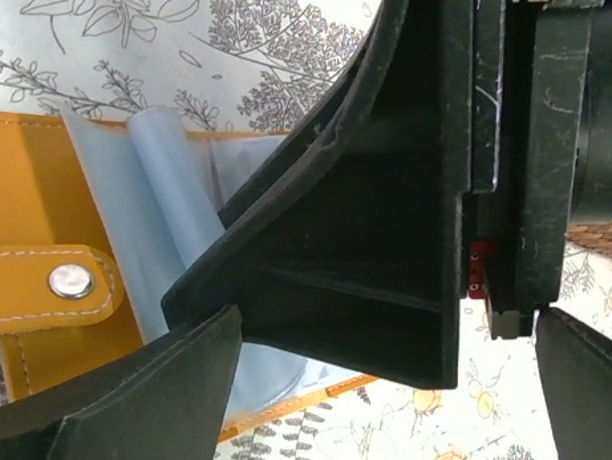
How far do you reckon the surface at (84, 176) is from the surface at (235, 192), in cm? Around 4.9 centimeters
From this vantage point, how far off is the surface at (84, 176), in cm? Around 17.9 centimeters
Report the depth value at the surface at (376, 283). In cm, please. Around 13.0 centimeters
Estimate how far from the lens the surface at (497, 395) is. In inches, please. Around 10.4 inches
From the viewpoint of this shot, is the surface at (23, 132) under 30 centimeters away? Yes
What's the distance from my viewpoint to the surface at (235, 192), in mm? Around 207 millimeters
